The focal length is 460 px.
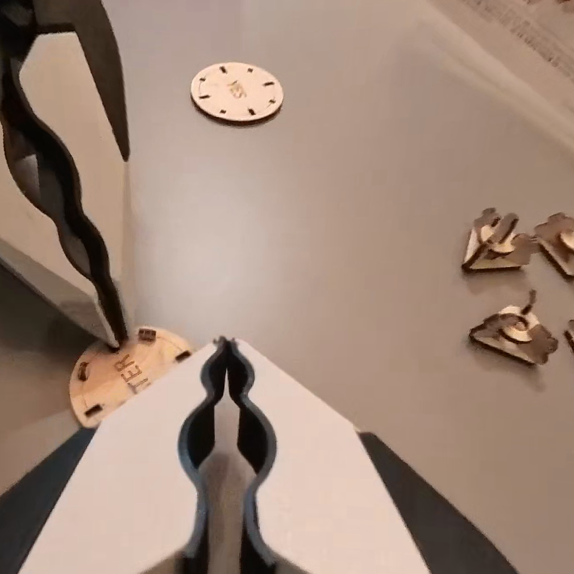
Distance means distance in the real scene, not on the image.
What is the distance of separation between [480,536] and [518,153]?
0.272 metres

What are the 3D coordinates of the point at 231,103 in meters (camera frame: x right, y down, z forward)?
(-0.035, -0.098, 0.284)

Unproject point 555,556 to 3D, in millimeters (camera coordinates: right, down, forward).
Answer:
(94, 97, 159)

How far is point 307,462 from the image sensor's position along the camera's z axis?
83mm

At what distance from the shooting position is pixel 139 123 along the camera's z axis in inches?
10.46

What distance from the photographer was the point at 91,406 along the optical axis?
0.522ft

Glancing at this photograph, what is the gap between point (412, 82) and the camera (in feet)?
1.082

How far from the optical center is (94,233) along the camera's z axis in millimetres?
161

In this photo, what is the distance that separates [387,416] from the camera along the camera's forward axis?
182 mm

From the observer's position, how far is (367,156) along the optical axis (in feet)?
0.917

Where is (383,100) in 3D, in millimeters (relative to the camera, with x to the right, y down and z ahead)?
(53, -104, 313)

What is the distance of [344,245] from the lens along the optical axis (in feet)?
0.772

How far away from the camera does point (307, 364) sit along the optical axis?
190 millimetres
